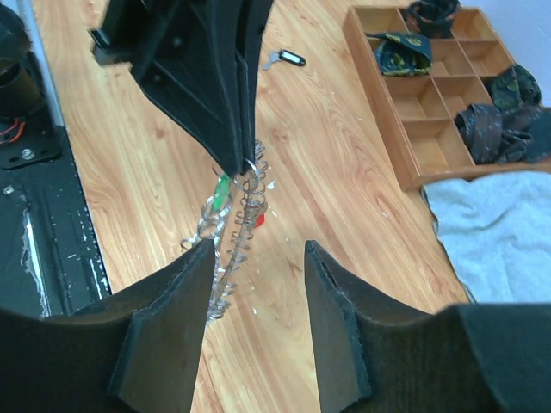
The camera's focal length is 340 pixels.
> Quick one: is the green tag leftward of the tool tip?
Yes
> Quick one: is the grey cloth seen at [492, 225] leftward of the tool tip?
No
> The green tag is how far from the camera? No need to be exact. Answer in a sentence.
Seen from the camera, the green tag lies at a depth of 0.21 meters.
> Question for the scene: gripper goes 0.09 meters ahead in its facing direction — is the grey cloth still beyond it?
Yes
